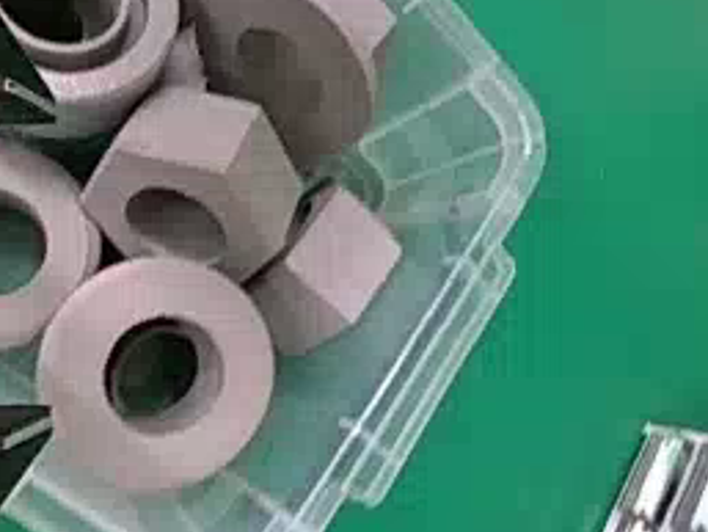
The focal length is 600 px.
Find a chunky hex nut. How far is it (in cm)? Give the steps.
Position in the image: (194, 191)
Edges: (103, 159), (296, 203)
Apparent size = √((296 − 103)² + (203 − 159)²) = 198 px
Physical size ≈ 8.9 cm
Depth = focal length × physical size / apparent size = 600 × 8.9 / 198 = 27.0 cm
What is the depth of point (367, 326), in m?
0.297
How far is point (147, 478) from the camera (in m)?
0.240
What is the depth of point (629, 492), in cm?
46.7
